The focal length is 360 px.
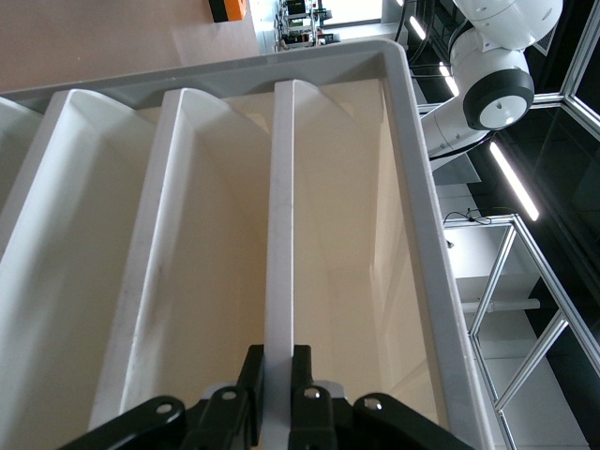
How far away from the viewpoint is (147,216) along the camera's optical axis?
175 mm

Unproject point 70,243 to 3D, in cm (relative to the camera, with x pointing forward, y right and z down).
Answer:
(20.6, -13.3, 0.8)

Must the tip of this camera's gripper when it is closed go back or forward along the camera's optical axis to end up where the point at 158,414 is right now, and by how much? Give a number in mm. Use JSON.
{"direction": "back", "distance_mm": 58}

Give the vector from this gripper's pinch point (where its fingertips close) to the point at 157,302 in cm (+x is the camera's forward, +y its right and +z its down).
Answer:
(0.5, -5.7, -2.8)

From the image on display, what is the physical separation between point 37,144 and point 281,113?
135 millimetres

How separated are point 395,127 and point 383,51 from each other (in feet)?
0.18

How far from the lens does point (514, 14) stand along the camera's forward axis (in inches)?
19.25

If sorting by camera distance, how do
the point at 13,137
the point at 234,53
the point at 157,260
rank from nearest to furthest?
1. the point at 157,260
2. the point at 13,137
3. the point at 234,53

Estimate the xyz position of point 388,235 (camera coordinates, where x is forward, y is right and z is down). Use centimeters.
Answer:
(31.8, 7.5, 0.6)

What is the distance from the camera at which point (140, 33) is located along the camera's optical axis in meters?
0.47

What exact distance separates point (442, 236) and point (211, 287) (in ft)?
0.47

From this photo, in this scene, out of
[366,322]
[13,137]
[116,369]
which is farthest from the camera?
[366,322]

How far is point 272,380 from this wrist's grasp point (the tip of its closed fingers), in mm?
23

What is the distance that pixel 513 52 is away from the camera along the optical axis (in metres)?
0.55

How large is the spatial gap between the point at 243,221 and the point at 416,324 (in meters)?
0.17

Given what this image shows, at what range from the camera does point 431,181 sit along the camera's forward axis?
16.3 centimetres

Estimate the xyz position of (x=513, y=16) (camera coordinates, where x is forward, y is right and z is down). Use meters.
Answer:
(0.492, 0.287, -0.290)

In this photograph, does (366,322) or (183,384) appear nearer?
(183,384)

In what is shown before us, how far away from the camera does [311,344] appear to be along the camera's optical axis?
0.40 metres

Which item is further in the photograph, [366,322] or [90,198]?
[366,322]

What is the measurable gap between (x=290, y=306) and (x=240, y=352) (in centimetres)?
12.6

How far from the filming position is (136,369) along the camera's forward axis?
0.15 m

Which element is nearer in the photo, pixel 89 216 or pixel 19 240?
pixel 19 240

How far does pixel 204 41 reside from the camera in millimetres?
723

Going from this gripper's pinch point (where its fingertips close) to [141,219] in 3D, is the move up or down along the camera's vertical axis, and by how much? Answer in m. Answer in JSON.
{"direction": "up", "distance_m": 0.067}

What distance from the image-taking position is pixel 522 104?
561mm

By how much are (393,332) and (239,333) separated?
125mm
